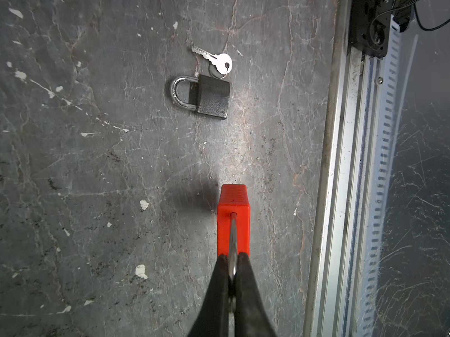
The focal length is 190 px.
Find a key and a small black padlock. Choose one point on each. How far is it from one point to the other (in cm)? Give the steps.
Key: at (221, 60), depth ≈ 17.6 cm
Small black padlock: at (213, 88), depth ≈ 16.4 cm
Gap across the image ≈ 2.9 cm
Depth gap = 17.6 − 16.4 = 1.2 cm
Total distance = √(gap across the image² + depth gap²) = √(2.9² + 1.2²) = 3.1 cm
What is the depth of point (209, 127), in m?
0.18
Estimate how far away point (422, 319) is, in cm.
34.8
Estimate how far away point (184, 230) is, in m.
0.17
